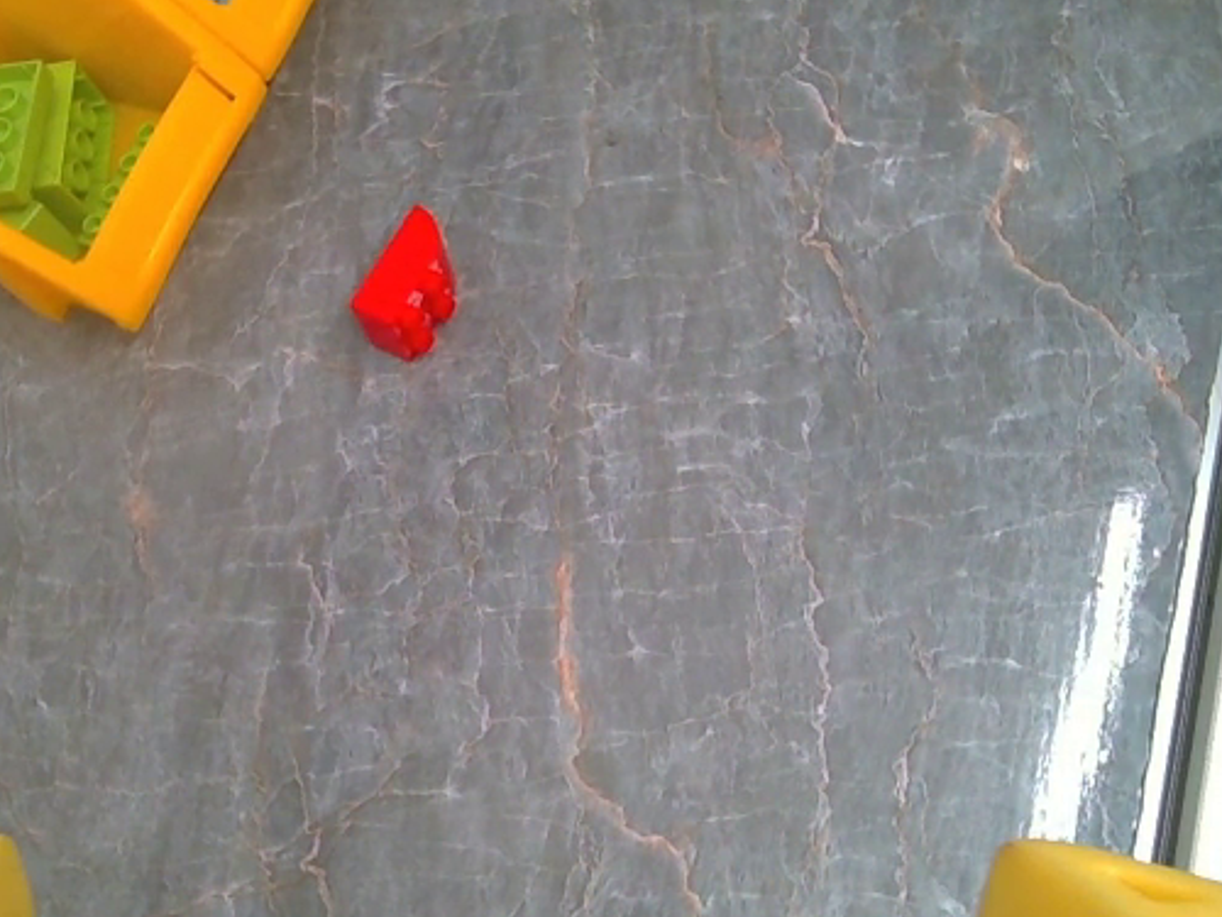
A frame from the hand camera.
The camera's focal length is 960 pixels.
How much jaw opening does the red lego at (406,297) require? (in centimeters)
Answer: 3.4 cm
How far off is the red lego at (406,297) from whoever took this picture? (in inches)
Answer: 13.7 in
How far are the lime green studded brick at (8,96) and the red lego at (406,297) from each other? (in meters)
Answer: 0.203 m
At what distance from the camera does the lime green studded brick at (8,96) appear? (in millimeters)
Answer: 399 mm
